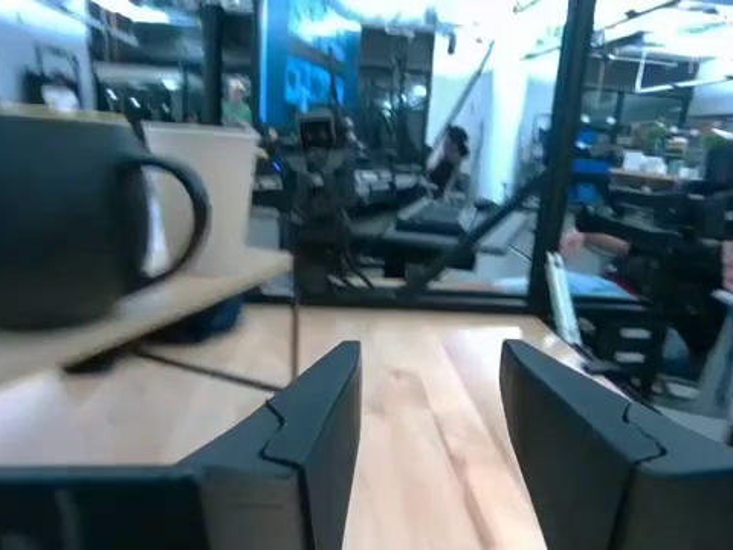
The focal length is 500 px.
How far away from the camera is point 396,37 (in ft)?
13.605

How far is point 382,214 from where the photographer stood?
1.254 metres

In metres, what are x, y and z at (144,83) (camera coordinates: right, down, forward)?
(-2.018, -1.745, 4.594)

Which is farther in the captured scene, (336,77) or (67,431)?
(336,77)

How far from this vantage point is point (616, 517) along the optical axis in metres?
0.061

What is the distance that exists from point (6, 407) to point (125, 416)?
0.111 m

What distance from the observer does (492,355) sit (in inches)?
25.40

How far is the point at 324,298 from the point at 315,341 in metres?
0.148

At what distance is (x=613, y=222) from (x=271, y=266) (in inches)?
33.00

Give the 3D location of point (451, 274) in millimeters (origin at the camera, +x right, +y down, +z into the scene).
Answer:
(172, -1, 994)

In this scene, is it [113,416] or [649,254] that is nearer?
[113,416]

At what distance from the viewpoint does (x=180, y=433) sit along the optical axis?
1.436 ft

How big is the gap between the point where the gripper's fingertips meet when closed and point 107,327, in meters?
0.229

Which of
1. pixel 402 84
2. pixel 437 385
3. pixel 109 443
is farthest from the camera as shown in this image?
pixel 402 84

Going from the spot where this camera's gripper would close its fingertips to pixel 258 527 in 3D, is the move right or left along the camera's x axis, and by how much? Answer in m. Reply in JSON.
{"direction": "left", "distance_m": 0.025}

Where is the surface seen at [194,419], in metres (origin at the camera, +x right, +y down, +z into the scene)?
(-0.158, 0.133, 0.461)

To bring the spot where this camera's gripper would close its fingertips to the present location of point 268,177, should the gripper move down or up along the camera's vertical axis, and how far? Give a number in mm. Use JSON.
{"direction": "up", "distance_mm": 134}

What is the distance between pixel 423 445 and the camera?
1.435ft

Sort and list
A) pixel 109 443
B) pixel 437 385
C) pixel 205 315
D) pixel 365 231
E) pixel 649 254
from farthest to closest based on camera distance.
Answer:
pixel 365 231, pixel 649 254, pixel 205 315, pixel 437 385, pixel 109 443

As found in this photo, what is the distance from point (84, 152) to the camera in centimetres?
23.8

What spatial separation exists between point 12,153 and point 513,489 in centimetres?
38.8

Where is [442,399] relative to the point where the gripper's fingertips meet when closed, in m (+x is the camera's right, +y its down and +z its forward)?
(0.066, 0.112, 0.412)

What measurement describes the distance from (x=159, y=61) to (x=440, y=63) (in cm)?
252.6

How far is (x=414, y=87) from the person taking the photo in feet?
13.961

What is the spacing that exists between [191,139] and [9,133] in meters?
0.132

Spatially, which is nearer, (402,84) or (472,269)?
(472,269)

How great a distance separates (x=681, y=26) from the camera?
4331 millimetres
